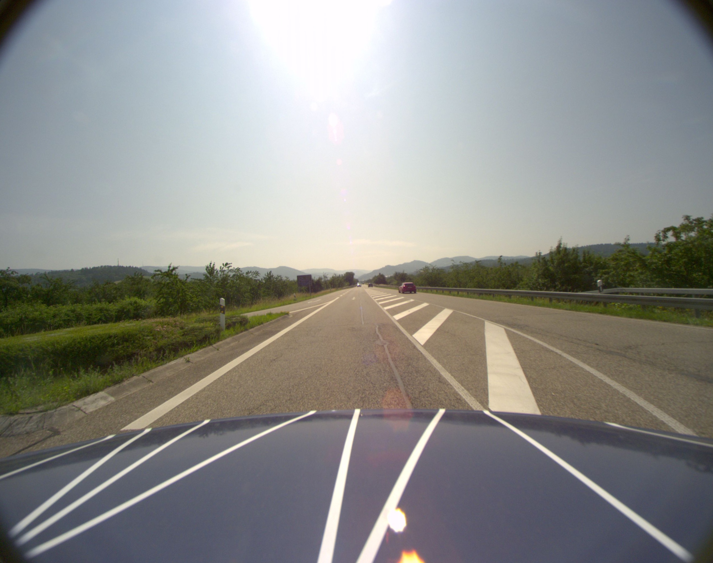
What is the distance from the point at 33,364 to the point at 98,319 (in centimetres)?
2292

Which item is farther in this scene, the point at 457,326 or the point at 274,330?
the point at 274,330

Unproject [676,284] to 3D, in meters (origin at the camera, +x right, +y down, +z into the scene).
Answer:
(14.43, 0.01, 11.33)

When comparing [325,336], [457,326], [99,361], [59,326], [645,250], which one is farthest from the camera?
[59,326]

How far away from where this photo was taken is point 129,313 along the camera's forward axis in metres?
23.4

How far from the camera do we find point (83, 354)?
4409 millimetres

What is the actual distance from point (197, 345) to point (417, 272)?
6020cm

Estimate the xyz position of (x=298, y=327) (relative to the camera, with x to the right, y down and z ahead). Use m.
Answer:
(-2.42, 1.75, 10.20)

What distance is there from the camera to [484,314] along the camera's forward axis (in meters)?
12.4

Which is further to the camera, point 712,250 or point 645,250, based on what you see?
point 645,250

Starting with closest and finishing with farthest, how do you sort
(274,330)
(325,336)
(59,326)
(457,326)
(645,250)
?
(325,336), (457,326), (274,330), (645,250), (59,326)

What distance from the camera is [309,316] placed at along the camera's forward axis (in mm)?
13492

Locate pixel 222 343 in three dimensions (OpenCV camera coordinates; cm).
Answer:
(-379, 165, 701)

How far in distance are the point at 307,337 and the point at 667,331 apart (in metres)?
10.7

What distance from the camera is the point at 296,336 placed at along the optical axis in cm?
830

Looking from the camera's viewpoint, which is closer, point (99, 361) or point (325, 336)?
point (99, 361)

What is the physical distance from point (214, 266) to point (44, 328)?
15.2m

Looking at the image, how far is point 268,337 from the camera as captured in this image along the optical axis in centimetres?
836

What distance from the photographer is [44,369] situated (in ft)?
13.6

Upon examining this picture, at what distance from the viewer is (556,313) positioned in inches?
448

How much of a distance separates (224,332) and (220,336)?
2.66 ft

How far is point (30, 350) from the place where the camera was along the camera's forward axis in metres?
4.41

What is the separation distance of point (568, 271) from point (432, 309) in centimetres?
1027
